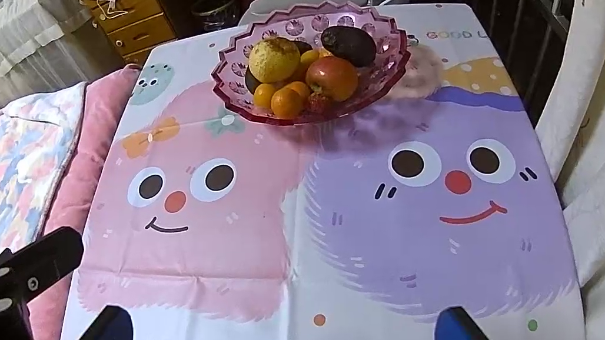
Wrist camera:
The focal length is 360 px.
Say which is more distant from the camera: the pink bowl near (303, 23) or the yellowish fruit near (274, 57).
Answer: the pink bowl
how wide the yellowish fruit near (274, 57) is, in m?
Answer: about 0.068 metres
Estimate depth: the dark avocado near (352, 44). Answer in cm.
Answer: about 44.6 centimetres
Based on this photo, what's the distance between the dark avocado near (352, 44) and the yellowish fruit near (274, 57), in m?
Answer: about 0.109 metres
